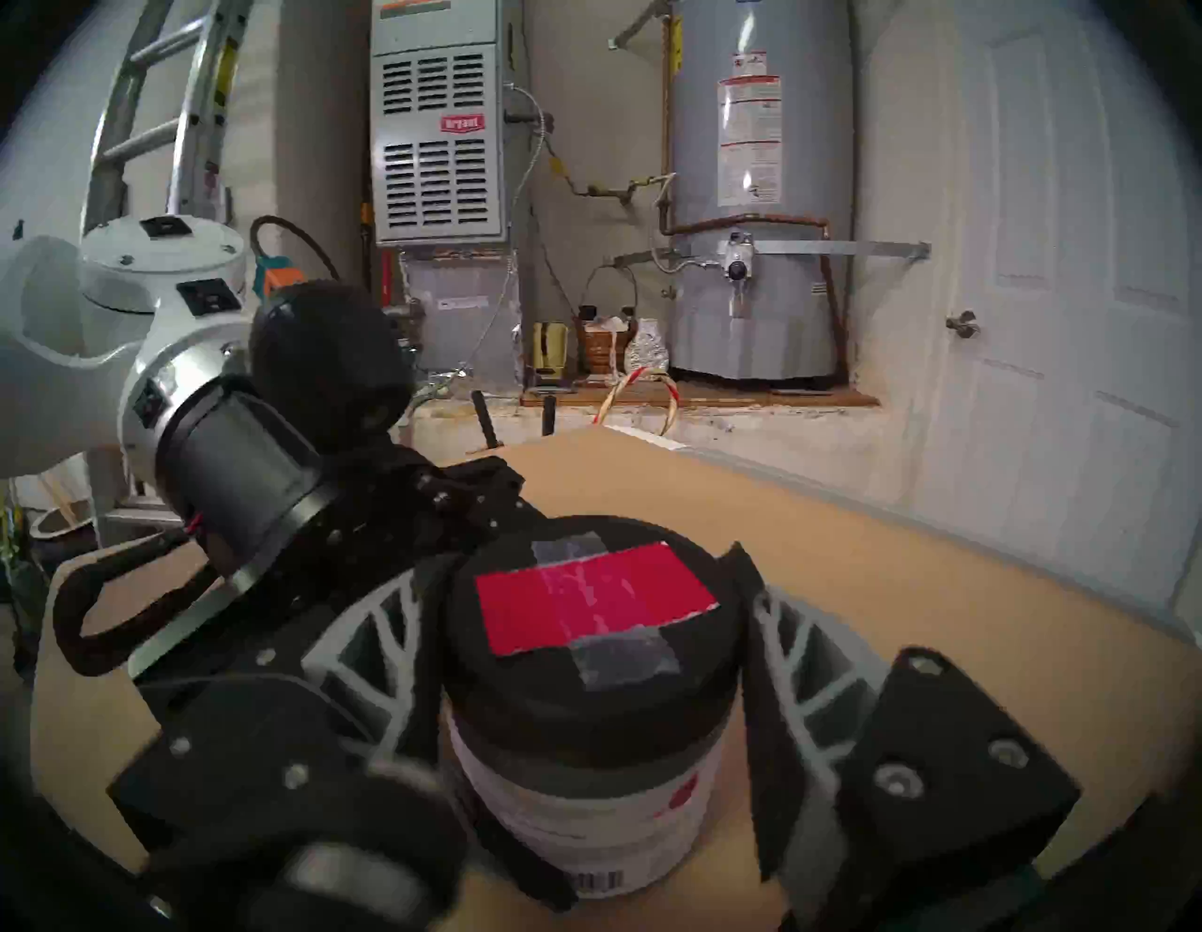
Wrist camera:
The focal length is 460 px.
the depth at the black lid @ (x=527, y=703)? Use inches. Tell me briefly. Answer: 3.2 inches.
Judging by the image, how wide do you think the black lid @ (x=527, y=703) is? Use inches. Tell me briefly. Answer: About 2.5 inches, judging by the image.
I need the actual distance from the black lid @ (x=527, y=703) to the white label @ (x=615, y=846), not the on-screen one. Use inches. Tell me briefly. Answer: Estimated: 2.0 inches.
